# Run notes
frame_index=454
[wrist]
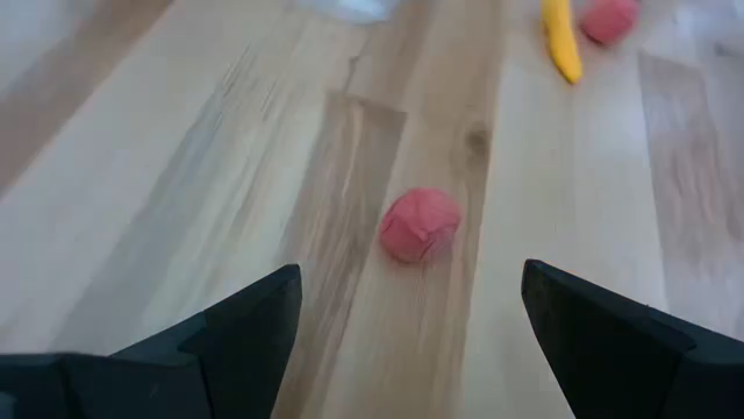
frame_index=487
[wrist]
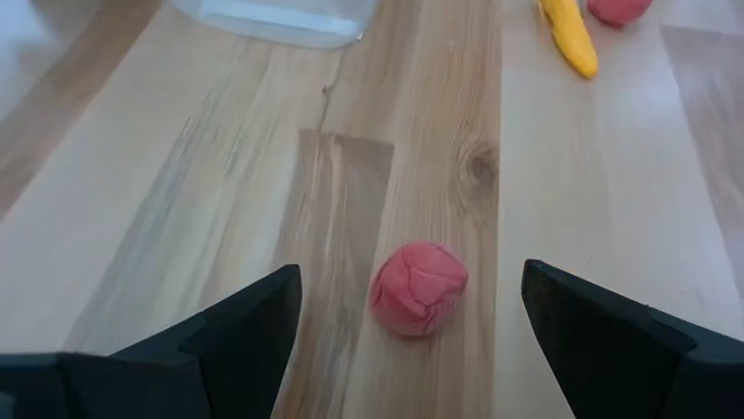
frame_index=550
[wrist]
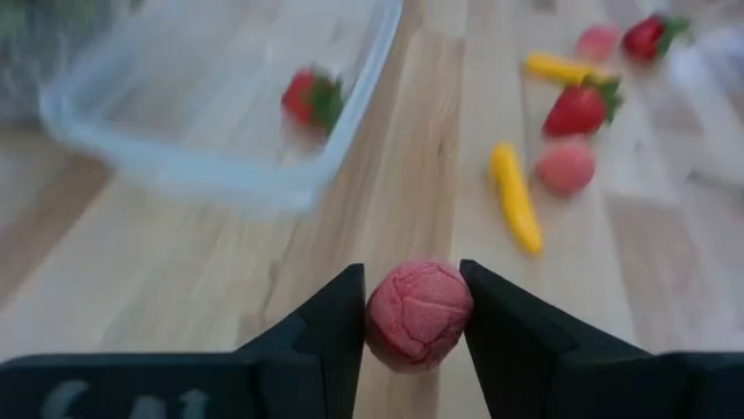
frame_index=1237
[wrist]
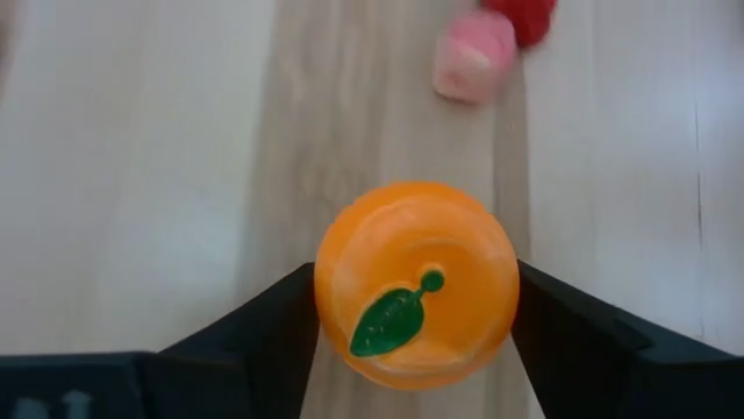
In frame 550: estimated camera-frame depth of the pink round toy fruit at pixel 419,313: 8.4 cm
